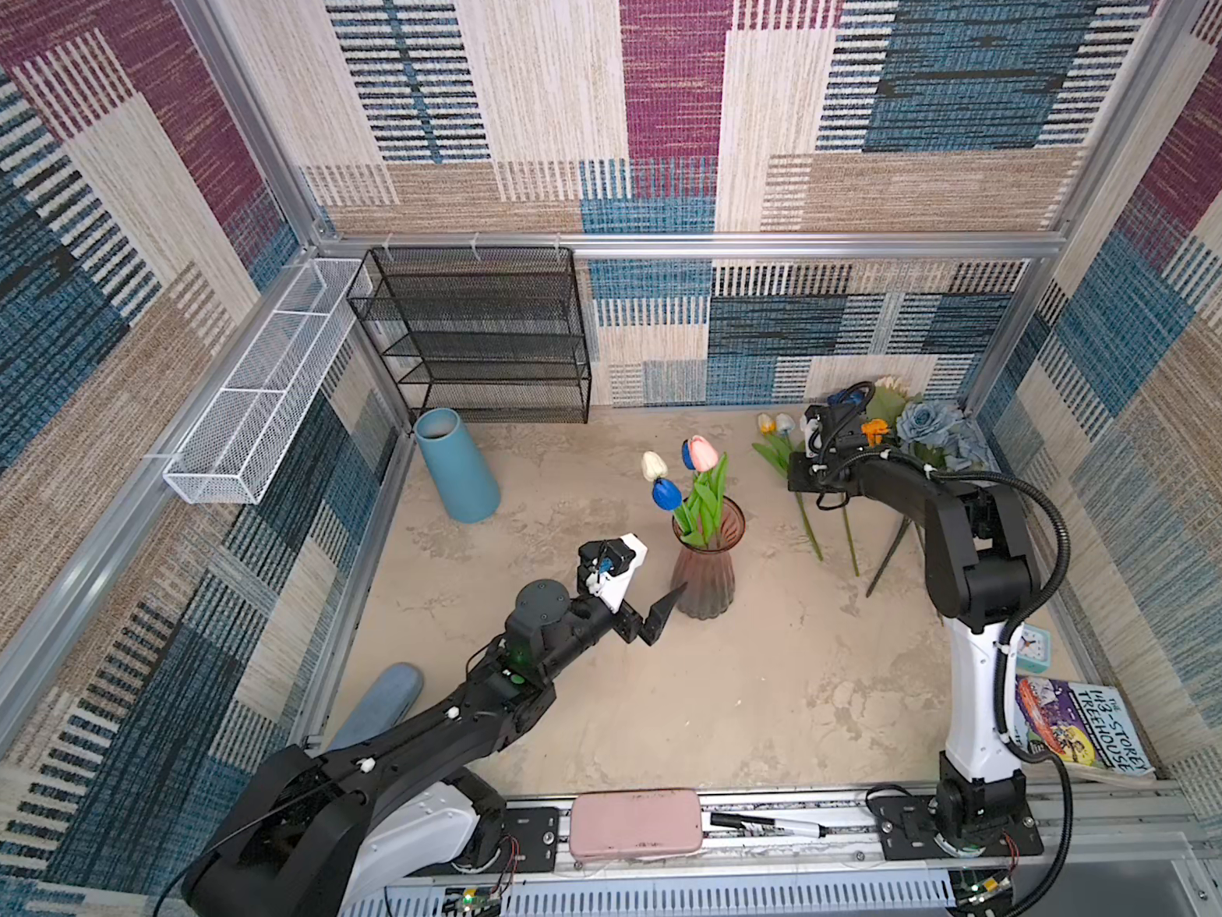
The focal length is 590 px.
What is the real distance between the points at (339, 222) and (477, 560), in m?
0.59
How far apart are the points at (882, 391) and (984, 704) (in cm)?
65.6
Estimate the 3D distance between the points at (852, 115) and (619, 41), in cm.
33.8
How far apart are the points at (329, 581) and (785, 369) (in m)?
0.93
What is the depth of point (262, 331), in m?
0.79
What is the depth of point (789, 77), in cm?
79.9
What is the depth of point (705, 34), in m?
0.76
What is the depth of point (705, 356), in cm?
119.3
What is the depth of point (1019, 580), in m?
0.60
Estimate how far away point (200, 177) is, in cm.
73.3
